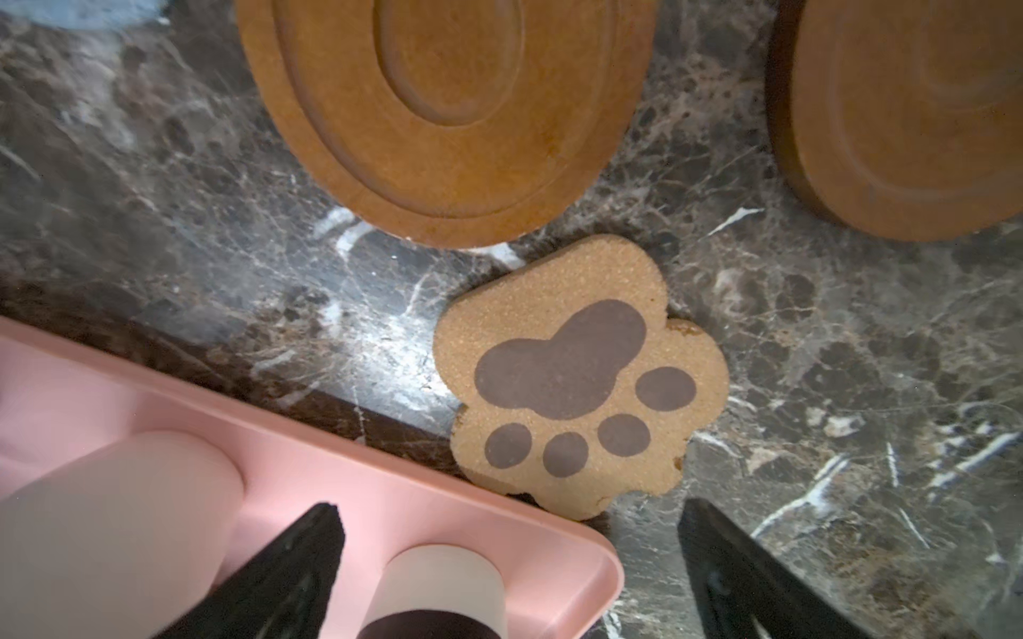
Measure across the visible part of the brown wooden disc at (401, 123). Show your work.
Physical span: about 10.1 cm
Edge pixels: (275, 123), (627, 123)
Span in the image = 627 - 275 = 352 px
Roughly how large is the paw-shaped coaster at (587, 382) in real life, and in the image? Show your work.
Physical span: about 11.1 cm
Edge pixels: (451, 446), (701, 330)
Span in the image = sqrt((701 - 451)^2 + (446 - 330)^2) = 276 px
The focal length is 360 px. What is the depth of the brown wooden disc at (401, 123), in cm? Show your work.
Depth = focal length * physical span / span in the image = 360 * 10.1 / 352 = 10.3 cm
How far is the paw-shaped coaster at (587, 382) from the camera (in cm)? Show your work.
Depth = focal length * physical span / span in the image = 360 * 11.1 / 276 = 14.5 cm
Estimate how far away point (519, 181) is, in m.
0.11
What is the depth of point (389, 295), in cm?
13.6
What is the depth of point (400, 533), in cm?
18.5
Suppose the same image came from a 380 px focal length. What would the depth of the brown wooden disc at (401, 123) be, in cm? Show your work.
Depth = focal length * physical span / span in the image = 380 * 10.1 / 352 = 10.9 cm
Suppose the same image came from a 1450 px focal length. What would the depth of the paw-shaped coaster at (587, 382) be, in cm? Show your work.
Depth = focal length * physical span / span in the image = 1450 * 11.1 / 276 = 58.3 cm
